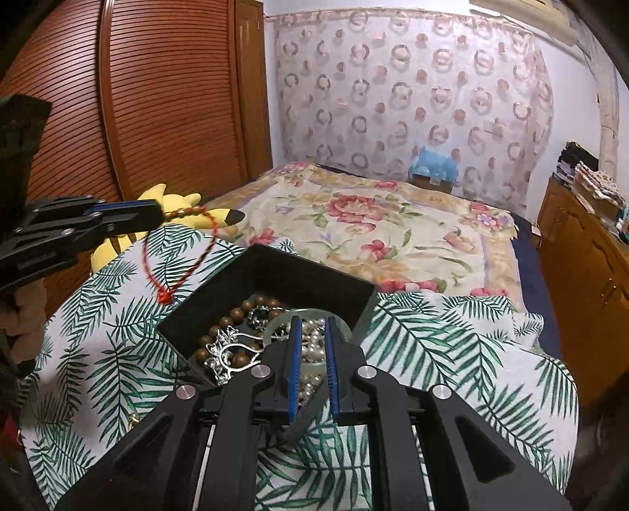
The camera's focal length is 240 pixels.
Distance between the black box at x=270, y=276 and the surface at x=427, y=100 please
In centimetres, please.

186.9 centimeters

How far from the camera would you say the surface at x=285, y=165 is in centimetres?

139.6 centimeters

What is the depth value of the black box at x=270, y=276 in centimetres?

23.5 centimeters

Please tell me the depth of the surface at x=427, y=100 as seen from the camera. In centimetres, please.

133.8 centimeters

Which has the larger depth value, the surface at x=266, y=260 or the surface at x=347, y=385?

The surface at x=266, y=260

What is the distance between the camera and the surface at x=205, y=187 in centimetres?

107.7 centimeters

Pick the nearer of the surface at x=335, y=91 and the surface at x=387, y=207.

The surface at x=387, y=207

